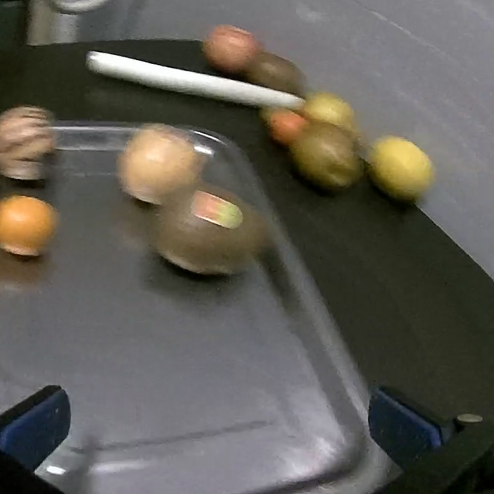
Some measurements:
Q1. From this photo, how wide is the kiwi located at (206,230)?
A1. About 2.3 inches.

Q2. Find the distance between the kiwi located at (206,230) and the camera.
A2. About 9.7 inches.

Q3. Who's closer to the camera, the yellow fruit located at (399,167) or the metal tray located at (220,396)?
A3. The metal tray.

